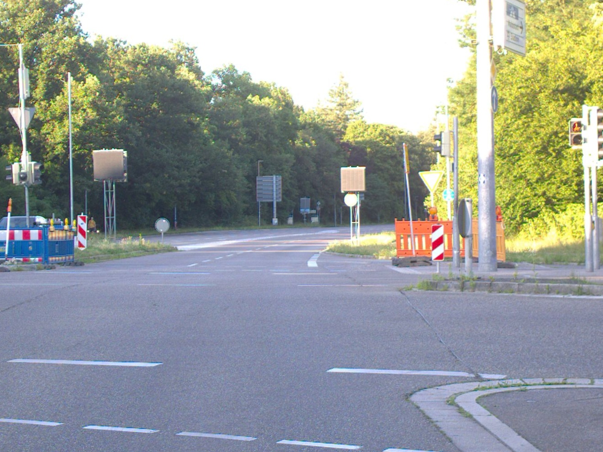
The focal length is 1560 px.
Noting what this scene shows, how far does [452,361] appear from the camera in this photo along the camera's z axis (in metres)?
14.1

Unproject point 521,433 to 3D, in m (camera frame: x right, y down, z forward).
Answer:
(1.41, 1.32, 10.07)

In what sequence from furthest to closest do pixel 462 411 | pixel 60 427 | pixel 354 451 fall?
pixel 462 411 > pixel 60 427 > pixel 354 451

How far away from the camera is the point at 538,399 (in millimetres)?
11864

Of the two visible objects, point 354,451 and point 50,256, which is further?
point 50,256

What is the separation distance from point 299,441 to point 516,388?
10.3 ft

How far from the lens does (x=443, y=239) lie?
33156 mm

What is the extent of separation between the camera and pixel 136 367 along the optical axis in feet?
45.5

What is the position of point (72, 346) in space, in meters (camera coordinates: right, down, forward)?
(-2.31, 1.21, 15.67)

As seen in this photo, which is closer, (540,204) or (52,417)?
(52,417)

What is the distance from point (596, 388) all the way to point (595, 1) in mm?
67343

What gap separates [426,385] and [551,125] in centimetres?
4877

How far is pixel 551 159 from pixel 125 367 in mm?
48029

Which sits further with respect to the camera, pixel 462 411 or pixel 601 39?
pixel 601 39

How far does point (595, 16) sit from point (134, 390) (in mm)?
66077

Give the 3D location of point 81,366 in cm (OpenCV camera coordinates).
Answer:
(-197, 125, 1393)

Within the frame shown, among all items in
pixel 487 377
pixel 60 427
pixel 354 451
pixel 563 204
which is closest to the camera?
pixel 354 451

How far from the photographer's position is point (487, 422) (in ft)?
34.6

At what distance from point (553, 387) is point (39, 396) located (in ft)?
13.2

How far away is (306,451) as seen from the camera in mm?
9274

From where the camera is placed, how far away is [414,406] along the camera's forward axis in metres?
11.3

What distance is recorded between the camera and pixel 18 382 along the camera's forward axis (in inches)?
504

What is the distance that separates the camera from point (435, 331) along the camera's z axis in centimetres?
1687
